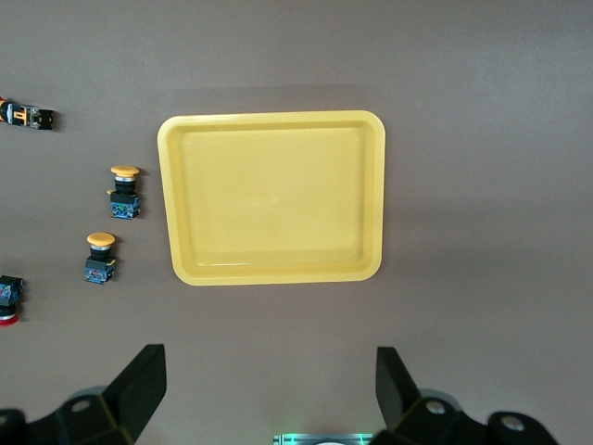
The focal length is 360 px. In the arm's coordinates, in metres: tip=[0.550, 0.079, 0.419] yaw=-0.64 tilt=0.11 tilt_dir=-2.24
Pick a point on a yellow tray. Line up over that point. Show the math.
Yellow tray: pixel (274, 194)
Where the gripper would land: (289, 202)
Offset right in the image: about -0.024 m
Offset up in the image: about 0.013 m
Image right, in the arm's axes = (cos(yaw), sin(yaw)) = (cos(-0.64), sin(-0.64)) = (0.802, -0.597)
Image up, in the arm's axes = (-sin(yaw), cos(yaw)) = (0.597, 0.802)
Move = offset right * image right + offset up * image up = -0.024 * (0.802, -0.597) + 0.013 * (0.597, 0.802) = (-0.011, 0.025) m
Goal = tip + move = (0.550, 0.079) + (-0.011, 0.025) = (0.539, 0.104) m
Distance to move = sqrt((-0.011)^2 + 0.025^2) = 0.027 m
Lined up to begin with (within 0.02 m)? 0.027 >= 0.02, so no
